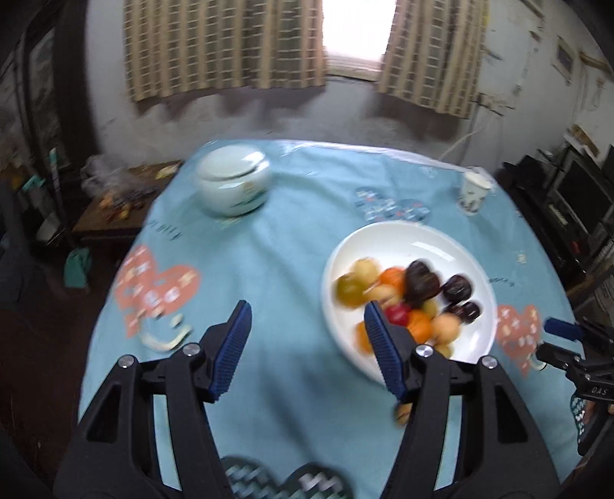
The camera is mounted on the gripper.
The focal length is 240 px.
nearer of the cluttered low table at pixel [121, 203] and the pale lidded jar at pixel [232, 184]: The pale lidded jar.
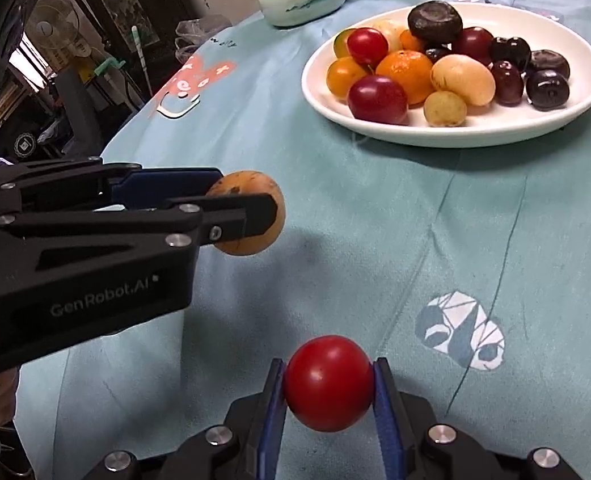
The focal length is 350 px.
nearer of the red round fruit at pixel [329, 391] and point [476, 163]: The red round fruit at pixel [329, 391].
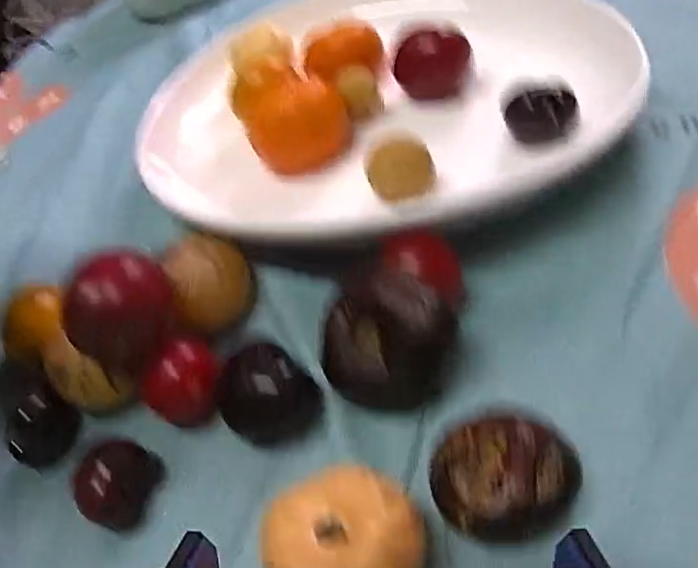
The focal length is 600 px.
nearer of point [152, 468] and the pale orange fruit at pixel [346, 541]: The pale orange fruit at pixel [346, 541].
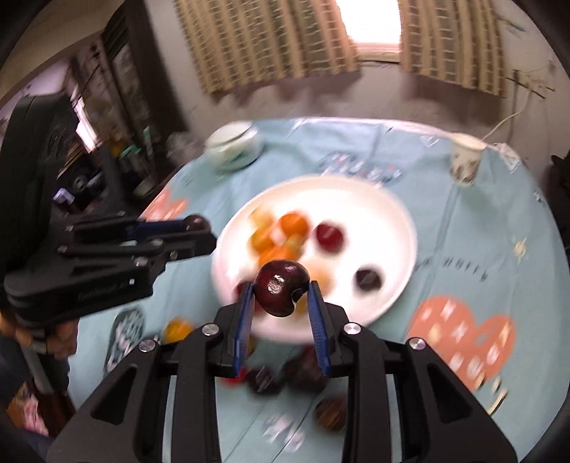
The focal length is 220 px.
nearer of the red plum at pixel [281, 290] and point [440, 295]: The red plum at pixel [281, 290].
